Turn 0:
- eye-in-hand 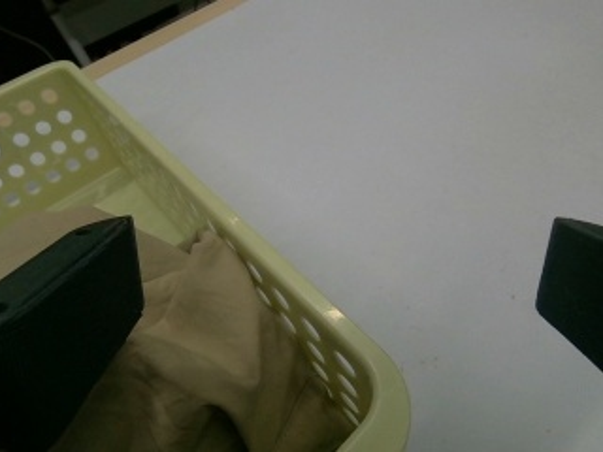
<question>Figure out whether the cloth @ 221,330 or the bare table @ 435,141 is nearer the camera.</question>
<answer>the cloth</answer>
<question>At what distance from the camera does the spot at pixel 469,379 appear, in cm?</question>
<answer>approx. 17.3 centimeters</answer>
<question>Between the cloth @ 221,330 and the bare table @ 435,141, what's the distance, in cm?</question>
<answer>approx. 20.2 centimeters</answer>
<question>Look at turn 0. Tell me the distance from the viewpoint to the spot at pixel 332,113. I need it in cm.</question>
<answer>approx. 30.7 centimeters</answer>
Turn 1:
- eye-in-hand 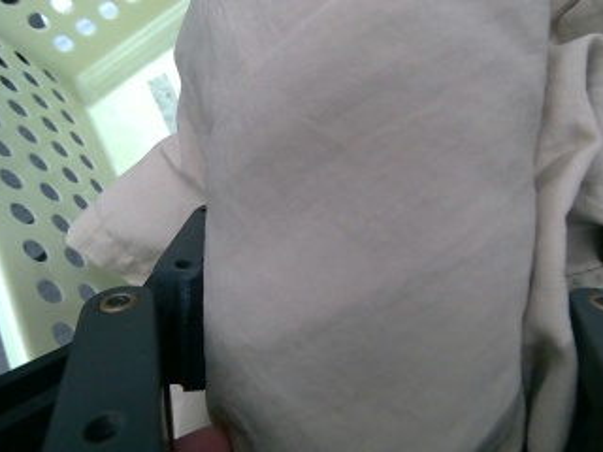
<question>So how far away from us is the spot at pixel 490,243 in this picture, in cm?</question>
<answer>approx. 6.3 centimeters</answer>
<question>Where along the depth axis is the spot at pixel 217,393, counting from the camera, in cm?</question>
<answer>approx. 7.4 centimeters</answer>
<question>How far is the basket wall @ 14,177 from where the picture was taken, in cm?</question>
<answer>approx. 14.5 centimeters</answer>
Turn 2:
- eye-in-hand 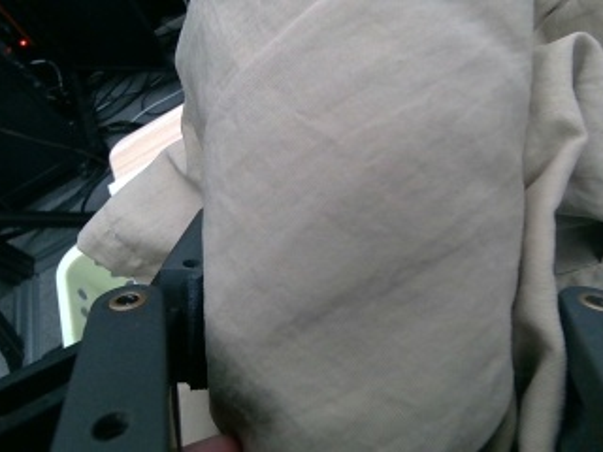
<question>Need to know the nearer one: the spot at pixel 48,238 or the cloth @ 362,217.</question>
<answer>the cloth @ 362,217</answer>
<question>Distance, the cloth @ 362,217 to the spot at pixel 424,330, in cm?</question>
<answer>approx. 2.0 centimeters</answer>
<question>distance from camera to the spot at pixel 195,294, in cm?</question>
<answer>approx. 8.1 centimeters</answer>
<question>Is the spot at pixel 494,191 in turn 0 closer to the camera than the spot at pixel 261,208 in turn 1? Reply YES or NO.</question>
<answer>NO</answer>
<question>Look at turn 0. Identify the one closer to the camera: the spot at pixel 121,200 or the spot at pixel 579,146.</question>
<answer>the spot at pixel 579,146</answer>
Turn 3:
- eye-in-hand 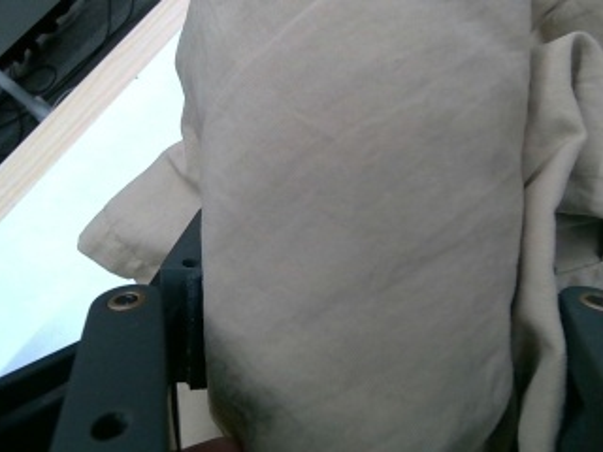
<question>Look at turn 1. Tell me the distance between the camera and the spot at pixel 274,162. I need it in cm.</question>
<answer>approx. 6.7 centimeters</answer>
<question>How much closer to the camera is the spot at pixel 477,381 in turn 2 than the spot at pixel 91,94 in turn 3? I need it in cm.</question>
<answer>32.3 centimeters</answer>
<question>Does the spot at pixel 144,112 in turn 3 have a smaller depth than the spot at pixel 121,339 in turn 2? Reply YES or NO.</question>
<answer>NO</answer>
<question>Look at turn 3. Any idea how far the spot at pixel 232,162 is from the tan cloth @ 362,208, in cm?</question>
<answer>approx. 2.4 centimeters</answer>
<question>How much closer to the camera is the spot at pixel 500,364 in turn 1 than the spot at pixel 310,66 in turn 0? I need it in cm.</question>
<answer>29.0 centimeters</answer>
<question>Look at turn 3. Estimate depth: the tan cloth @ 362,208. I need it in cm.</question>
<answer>approx. 6.3 centimeters</answer>
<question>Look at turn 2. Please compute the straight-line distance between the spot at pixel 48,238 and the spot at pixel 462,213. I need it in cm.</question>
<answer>approx. 163.4 centimeters</answer>
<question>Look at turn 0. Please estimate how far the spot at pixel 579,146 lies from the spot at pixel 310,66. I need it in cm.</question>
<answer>approx. 21.5 centimeters</answer>
